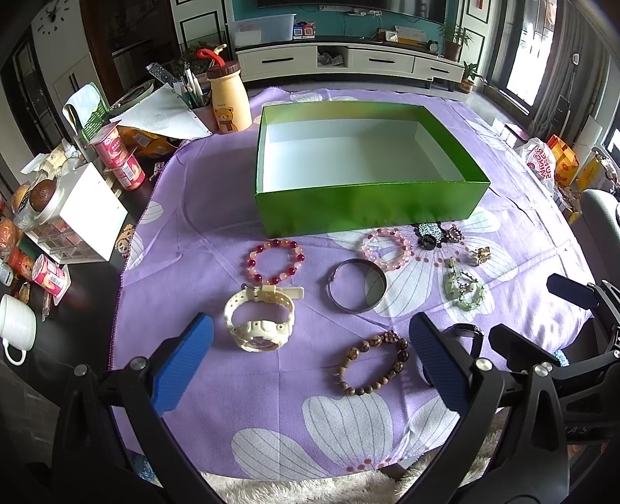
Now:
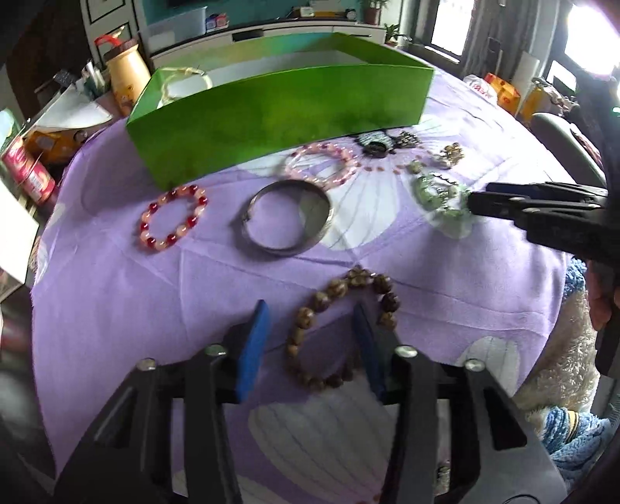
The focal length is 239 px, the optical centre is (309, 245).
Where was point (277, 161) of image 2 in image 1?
[356, 238]
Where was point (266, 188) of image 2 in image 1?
[347, 261]
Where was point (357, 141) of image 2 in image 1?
[416, 231]
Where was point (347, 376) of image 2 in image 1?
[367, 390]
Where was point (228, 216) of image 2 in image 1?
[318, 275]
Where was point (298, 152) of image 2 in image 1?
[373, 235]
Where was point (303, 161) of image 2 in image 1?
[375, 243]
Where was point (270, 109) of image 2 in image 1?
[362, 205]
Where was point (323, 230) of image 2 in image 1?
[377, 303]
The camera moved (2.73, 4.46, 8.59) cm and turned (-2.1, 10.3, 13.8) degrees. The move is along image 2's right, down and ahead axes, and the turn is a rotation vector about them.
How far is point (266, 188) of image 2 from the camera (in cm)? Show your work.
Match in image 1: (347, 261)
Lens distortion: small
With the camera's turn undone = (347, 261) rotated by (2.1, -10.3, -13.8) degrees = (306, 248)
Parallax in y = 248 − 188 = 60 px
Pixels from centre = 248 − 245 = 3 px
Depth = (focal length × move down − pixels from centre × move ahead) ÷ parallax = (239 × 4.46 − 3 × 8.59) ÷ 60 = (1065.94 − 25.77) ÷ 60 = 1040.17 ÷ 60 = 17.3 cm
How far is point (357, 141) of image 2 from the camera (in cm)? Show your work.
Match in image 1: (416, 231)
Lens distortion: too large to triangulate
Estimated depth ≈ 20.6 cm
